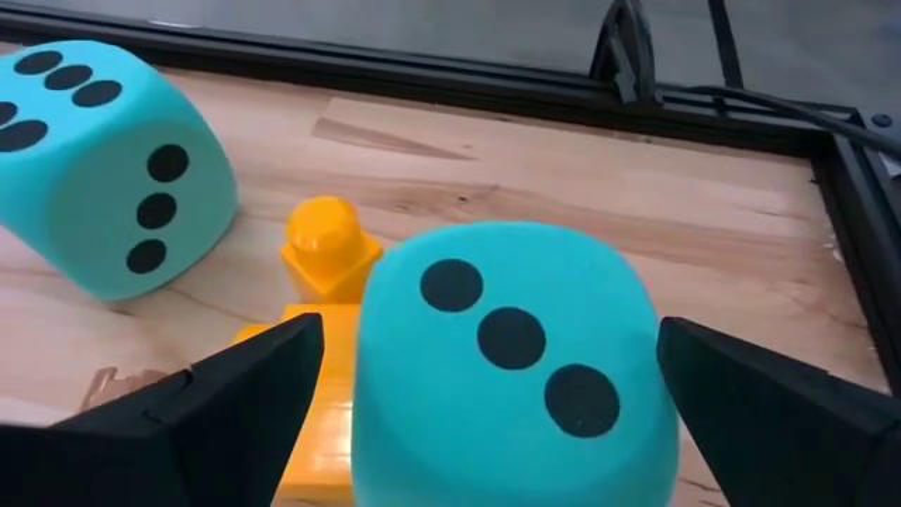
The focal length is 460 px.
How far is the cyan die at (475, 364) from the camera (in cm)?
11.0
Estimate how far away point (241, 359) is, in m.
0.079
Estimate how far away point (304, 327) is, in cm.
9.6
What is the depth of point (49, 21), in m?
0.330
